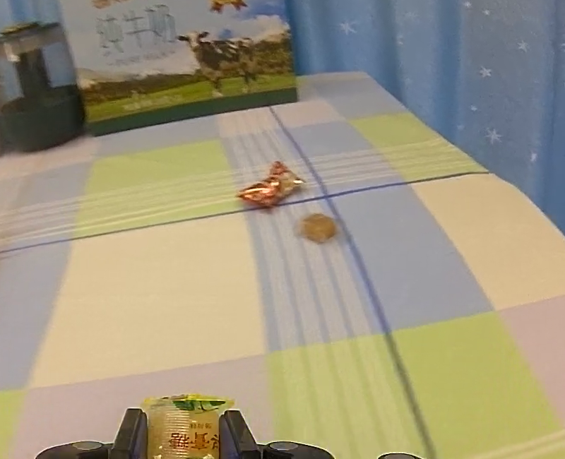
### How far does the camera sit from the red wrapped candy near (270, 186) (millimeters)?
447

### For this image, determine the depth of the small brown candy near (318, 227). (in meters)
0.396

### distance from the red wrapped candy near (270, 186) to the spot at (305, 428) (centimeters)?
23.8

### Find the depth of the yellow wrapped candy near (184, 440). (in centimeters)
12.5

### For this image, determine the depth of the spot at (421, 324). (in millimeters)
313

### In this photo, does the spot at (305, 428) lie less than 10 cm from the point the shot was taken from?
no

